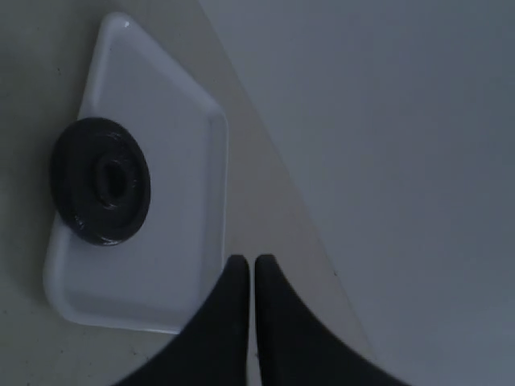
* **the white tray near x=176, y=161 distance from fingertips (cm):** 29.6
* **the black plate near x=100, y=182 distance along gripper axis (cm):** 15.5
